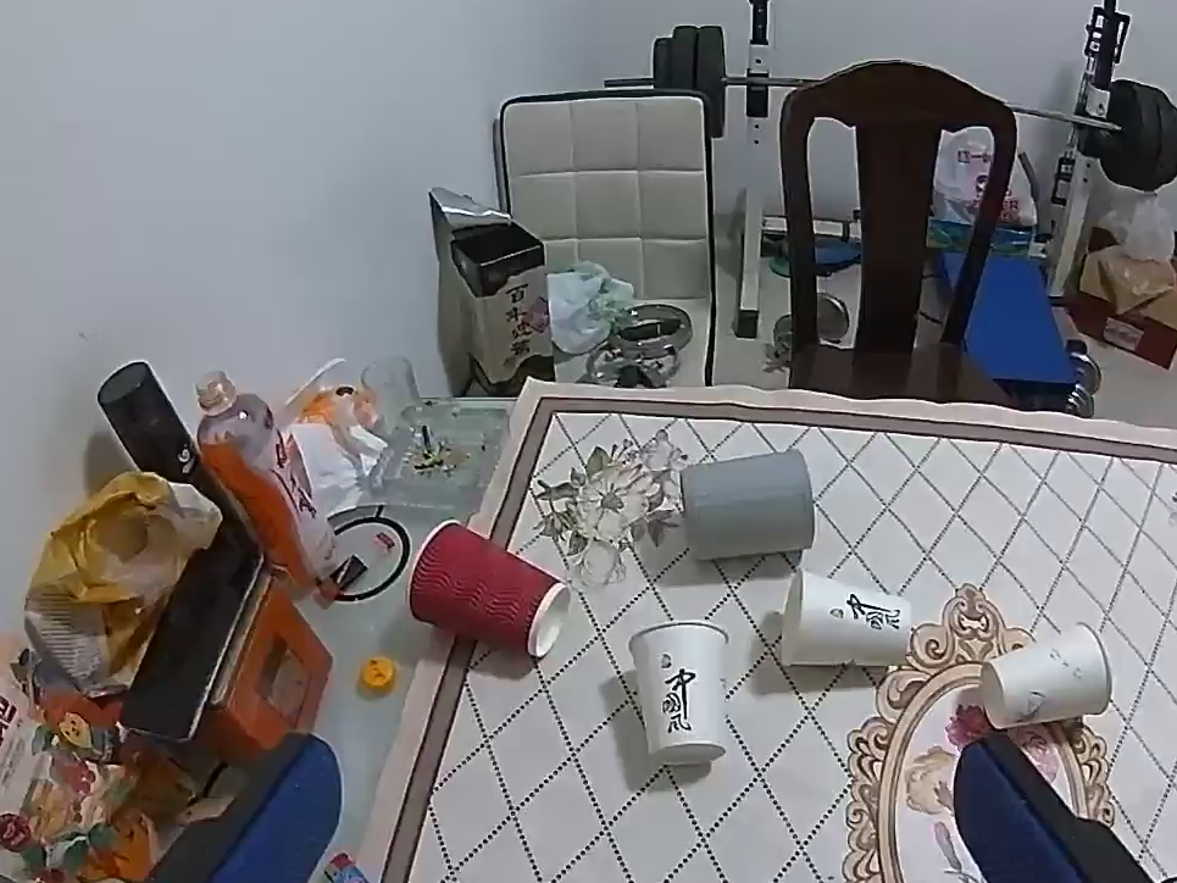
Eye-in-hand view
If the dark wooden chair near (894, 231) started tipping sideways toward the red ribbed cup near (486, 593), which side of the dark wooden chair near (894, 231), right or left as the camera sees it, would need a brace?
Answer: left
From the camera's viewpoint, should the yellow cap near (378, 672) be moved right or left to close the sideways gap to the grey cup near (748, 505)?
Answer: right
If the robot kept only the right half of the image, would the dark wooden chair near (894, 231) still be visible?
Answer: yes
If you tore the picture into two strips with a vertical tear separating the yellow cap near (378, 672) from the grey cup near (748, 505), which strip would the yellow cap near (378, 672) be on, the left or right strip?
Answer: left
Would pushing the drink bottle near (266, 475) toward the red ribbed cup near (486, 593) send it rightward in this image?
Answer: yes
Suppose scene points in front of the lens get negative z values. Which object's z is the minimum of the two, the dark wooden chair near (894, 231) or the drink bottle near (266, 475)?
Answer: the dark wooden chair
